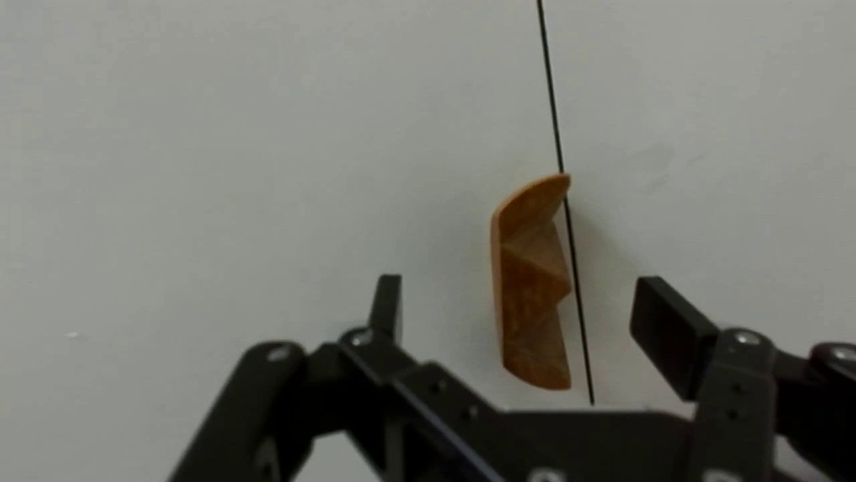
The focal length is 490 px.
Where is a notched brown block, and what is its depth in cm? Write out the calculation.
Position in the image: (531, 288)
Edge pixels: (530, 184), (532, 384)
Size in pixels = √((532 - 530)² + (384 - 184)²) = 200 px
Actual size ≈ 6.8 cm
Depth = focal length · actual size / size in pixels = 490 · 6.8 / 200 = 16.7 cm
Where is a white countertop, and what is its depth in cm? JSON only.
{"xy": [201, 167], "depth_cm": 17.3}
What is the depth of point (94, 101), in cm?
16.7
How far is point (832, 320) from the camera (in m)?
0.188
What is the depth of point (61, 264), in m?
0.184
